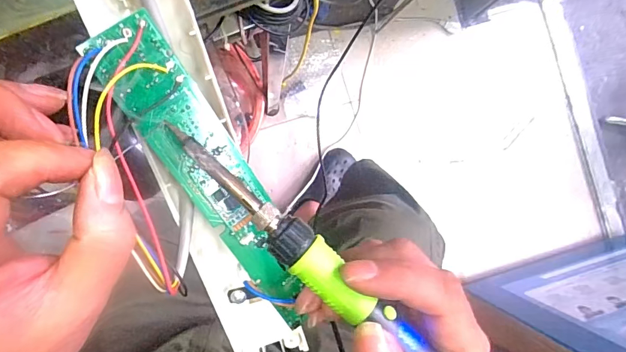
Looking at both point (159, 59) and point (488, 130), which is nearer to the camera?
point (159, 59)

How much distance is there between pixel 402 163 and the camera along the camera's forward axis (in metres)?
1.132

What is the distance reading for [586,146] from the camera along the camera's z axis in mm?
1227

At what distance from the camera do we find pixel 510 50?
1.195 metres

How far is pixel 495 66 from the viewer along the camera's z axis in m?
1.181

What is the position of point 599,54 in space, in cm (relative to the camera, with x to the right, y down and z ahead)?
(97.4, -41.5, 144.7)

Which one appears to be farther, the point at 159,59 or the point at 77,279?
the point at 159,59

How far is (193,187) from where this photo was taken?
205 millimetres

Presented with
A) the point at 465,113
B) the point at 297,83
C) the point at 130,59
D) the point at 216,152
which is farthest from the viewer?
the point at 465,113

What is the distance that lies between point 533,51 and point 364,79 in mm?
523

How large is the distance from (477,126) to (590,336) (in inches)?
24.03

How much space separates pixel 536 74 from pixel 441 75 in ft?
0.968

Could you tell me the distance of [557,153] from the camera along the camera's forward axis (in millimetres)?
1226

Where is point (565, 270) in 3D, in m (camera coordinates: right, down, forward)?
(0.627, 0.234, 1.051)

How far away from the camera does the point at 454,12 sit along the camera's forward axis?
1.162m

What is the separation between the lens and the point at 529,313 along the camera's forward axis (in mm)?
888

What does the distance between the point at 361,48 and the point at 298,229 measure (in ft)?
3.245

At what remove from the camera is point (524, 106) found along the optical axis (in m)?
1.201

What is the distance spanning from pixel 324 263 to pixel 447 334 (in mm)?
63

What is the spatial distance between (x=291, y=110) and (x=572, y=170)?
84.1cm

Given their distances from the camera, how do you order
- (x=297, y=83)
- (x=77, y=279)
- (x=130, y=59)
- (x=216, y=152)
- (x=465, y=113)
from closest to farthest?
(x=77, y=279) → (x=130, y=59) → (x=216, y=152) → (x=297, y=83) → (x=465, y=113)

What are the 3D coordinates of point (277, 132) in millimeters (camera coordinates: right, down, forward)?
(-92, -112, 1048)

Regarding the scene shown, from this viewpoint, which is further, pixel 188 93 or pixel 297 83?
pixel 297 83
